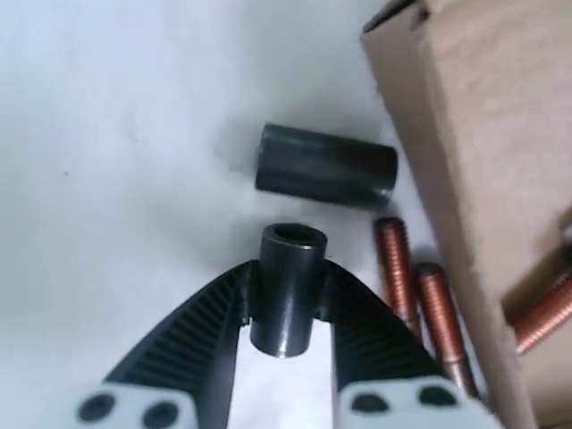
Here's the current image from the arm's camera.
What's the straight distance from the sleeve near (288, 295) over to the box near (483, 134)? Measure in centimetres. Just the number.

8.0

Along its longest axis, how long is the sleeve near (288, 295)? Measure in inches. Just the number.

1.6

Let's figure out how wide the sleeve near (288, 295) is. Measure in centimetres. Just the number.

1.9

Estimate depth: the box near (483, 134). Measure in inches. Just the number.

5.1

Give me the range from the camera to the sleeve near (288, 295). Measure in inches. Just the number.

4.6

